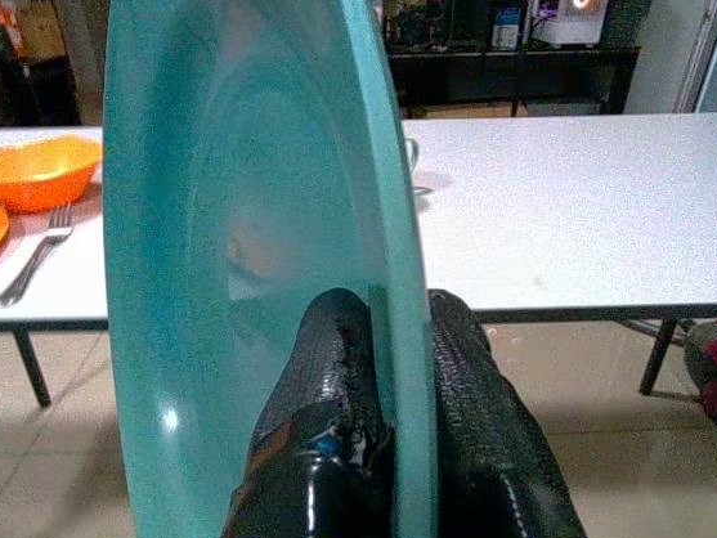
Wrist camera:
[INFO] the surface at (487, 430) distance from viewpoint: 61 mm
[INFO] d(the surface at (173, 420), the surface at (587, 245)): 444 mm
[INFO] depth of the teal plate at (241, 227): 147 mm
